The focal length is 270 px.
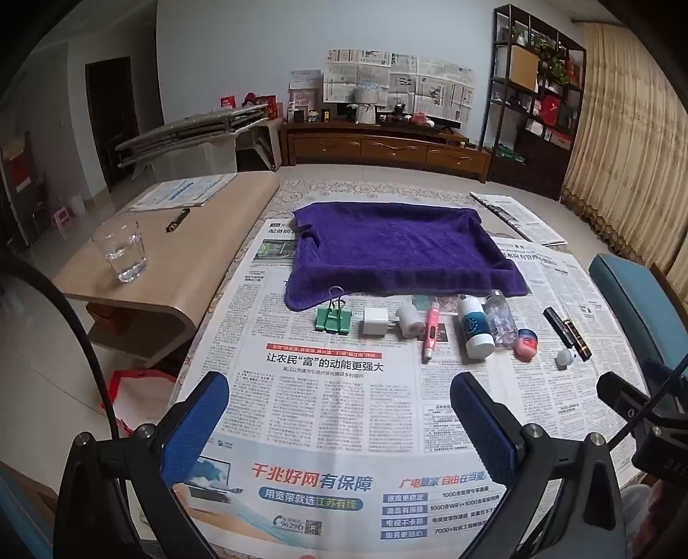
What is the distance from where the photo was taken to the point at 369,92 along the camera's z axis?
1.644 meters

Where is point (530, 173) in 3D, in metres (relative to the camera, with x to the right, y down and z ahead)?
(1.920, -1.269, 1.929)

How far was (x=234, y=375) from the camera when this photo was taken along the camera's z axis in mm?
275

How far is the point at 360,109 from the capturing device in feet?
5.679

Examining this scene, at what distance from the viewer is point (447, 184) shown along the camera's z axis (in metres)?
1.863

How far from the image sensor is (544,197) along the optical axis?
81.09 inches

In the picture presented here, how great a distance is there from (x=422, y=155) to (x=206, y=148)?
1.683 meters

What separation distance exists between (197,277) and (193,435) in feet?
1.033

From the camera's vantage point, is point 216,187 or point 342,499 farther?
point 216,187

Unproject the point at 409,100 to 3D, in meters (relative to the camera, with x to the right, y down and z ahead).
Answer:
(0.585, -1.682, 1.717)

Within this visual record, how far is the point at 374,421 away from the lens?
243 millimetres

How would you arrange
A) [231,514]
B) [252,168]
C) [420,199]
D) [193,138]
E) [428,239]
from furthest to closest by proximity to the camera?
[252,168]
[193,138]
[420,199]
[428,239]
[231,514]

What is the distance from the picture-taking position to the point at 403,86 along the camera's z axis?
1635mm

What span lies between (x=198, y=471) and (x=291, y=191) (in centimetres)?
62.4

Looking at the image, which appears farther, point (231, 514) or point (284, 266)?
point (284, 266)

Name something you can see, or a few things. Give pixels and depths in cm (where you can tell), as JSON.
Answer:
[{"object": "green binder clip", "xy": [332, 320], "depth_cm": 32.6}, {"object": "small pink jar", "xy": [528, 344], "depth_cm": 28.2}, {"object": "clear pill bottle", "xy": [501, 318]}, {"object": "white charger plug", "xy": [375, 327], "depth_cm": 30.8}, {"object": "small white roll", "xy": [410, 320], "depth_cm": 30.3}, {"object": "purple towel", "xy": [396, 245], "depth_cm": 44.7}]

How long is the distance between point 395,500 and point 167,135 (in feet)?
5.666

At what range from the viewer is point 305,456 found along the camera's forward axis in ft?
0.710
